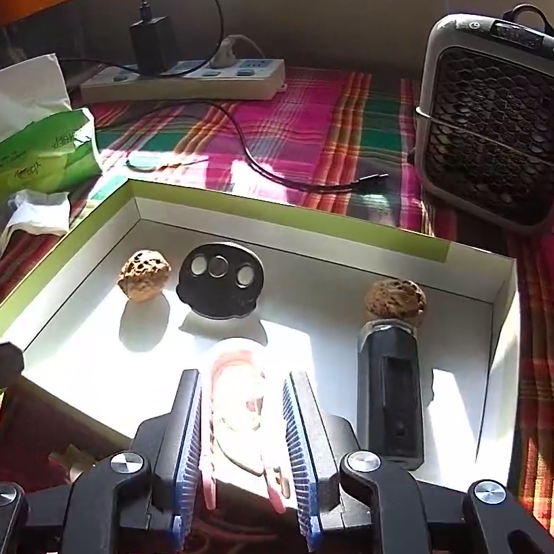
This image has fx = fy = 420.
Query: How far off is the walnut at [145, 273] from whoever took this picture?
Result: 0.219m
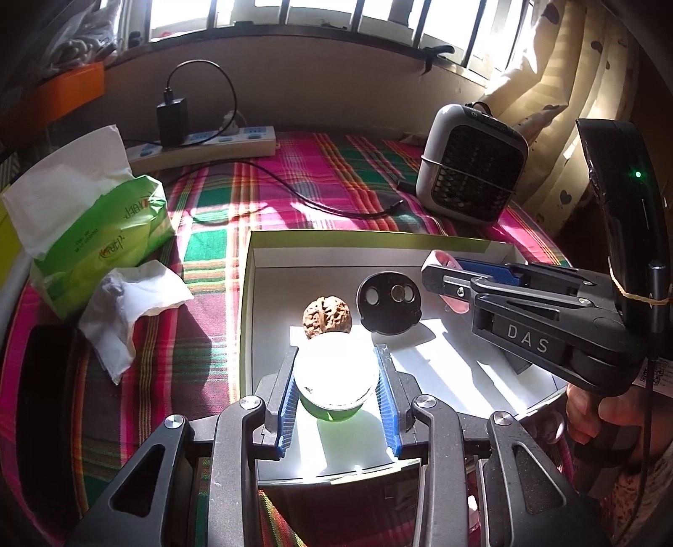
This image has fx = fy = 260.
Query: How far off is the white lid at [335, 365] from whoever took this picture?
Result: 0.099m
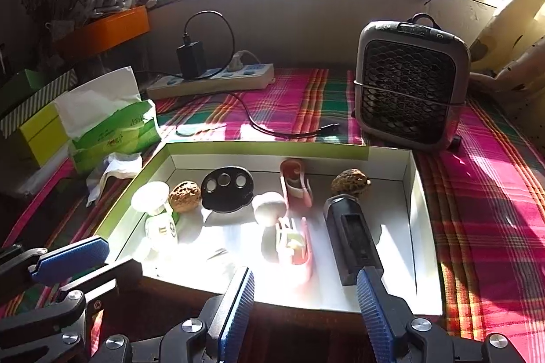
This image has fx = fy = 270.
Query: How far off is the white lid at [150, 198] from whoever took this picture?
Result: 0.193m
